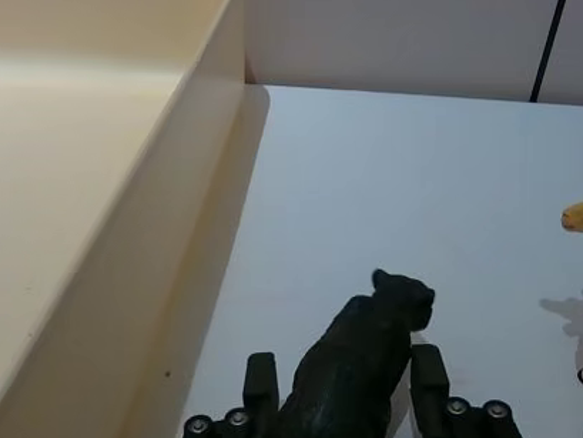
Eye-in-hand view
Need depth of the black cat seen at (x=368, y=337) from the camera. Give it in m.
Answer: 0.158
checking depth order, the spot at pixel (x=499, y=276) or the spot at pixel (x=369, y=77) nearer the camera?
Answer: spot at pixel (x=499, y=276)
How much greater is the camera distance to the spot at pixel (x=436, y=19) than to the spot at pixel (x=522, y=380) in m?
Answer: 0.131
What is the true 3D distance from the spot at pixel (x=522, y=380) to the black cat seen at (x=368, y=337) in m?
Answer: 0.078
